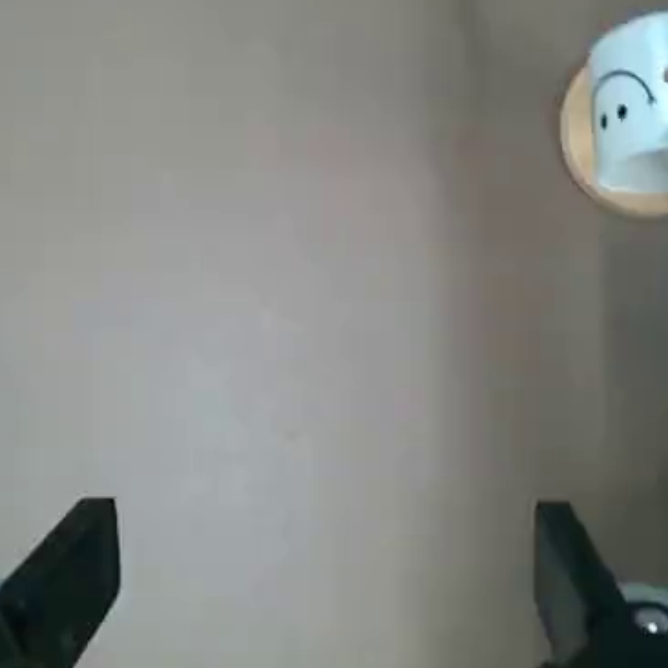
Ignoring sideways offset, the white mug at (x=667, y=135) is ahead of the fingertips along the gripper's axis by 10.5 inches.
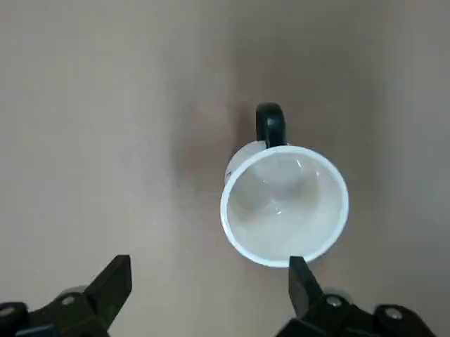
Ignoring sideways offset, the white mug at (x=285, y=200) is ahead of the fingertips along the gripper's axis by 5.1 inches.
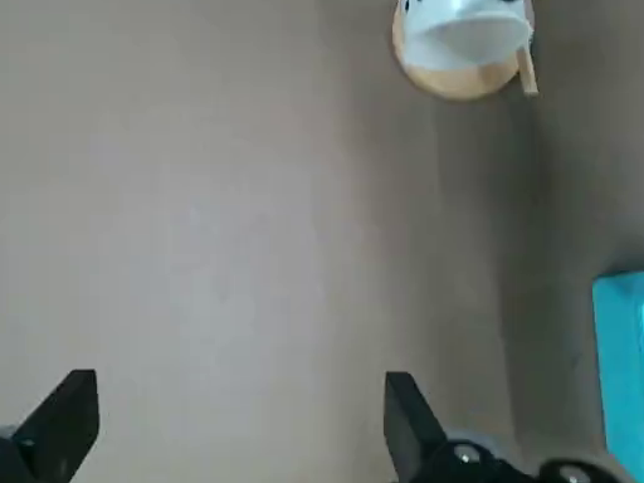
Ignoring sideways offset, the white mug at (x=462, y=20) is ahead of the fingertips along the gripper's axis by 8.1 inches.
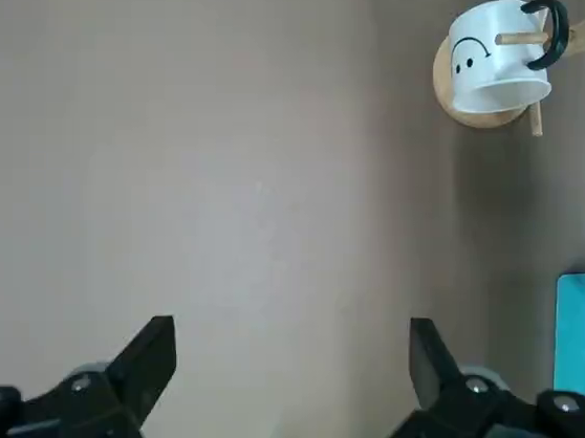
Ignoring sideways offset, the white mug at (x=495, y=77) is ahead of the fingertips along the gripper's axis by 9.6 inches.
